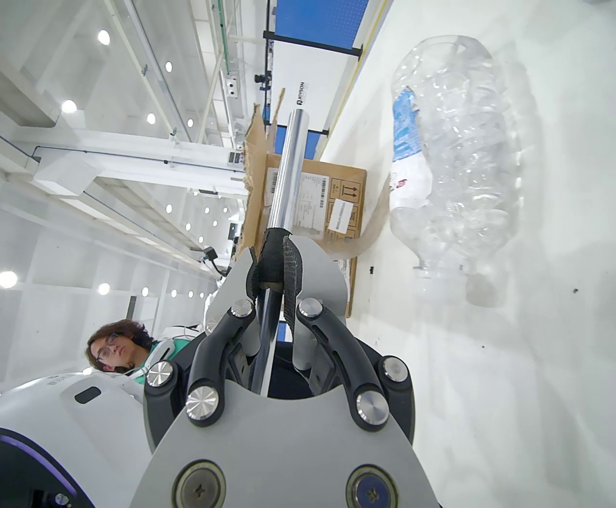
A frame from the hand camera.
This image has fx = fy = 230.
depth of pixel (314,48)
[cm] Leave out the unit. 269.6
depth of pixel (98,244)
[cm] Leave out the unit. 442.1
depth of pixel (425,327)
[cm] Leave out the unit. 19.4
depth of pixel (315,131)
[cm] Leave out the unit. 400.5
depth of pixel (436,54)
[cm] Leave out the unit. 14.3
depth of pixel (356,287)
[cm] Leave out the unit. 37.0
